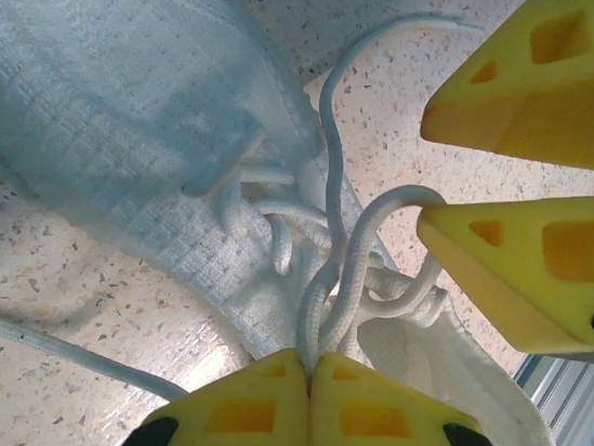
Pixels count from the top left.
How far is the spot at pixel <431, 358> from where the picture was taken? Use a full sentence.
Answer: The spot at pixel <431, 358> lies at roughly 0.144 m from the camera.
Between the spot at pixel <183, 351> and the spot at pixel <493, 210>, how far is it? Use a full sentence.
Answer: The distance separating the spot at pixel <493, 210> and the spot at pixel <183, 351> is roughly 0.133 m.
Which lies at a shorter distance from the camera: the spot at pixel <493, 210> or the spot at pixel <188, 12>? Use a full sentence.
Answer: In the depth comparison of the spot at pixel <493, 210> and the spot at pixel <188, 12>, the closer one is the spot at pixel <493, 210>.
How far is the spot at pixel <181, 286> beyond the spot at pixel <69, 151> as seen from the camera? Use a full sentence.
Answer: In this image, the spot at pixel <181, 286> is behind the spot at pixel <69, 151> by roughly 0.053 m.
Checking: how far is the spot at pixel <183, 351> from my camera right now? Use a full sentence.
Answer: From the lens, the spot at pixel <183, 351> is about 0.168 m away.
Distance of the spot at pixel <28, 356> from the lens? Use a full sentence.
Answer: The spot at pixel <28, 356> has a depth from the camera of 0.141 m.
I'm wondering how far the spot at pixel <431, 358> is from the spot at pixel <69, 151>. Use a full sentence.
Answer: The actual distance between the spot at pixel <69, 151> and the spot at pixel <431, 358> is close to 0.129 m.
